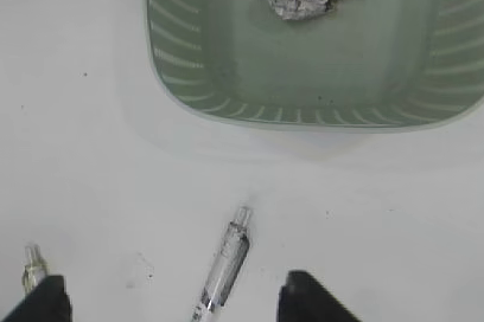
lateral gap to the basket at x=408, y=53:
13.2 centimetres right
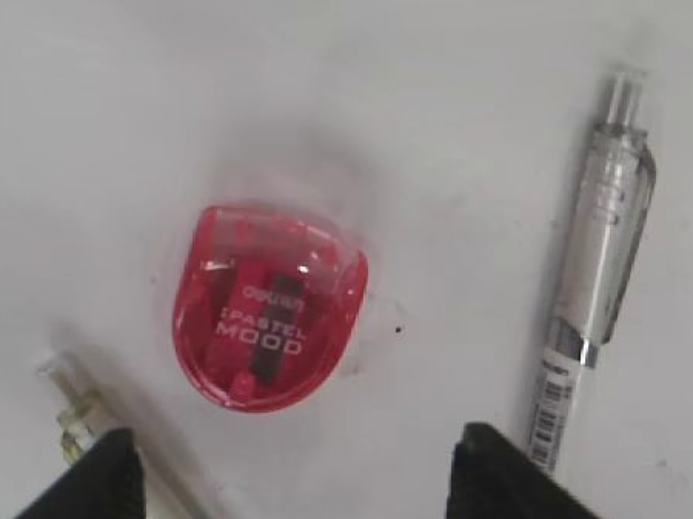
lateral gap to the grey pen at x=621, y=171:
6.8 centimetres right
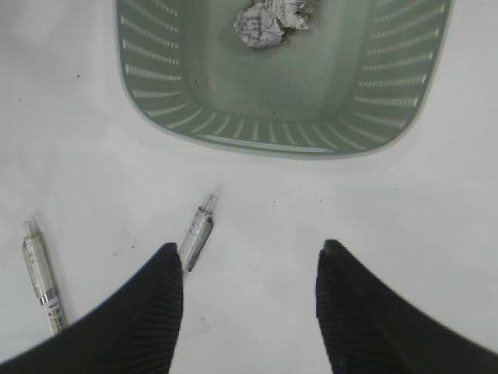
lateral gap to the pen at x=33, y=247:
15.3 centimetres left
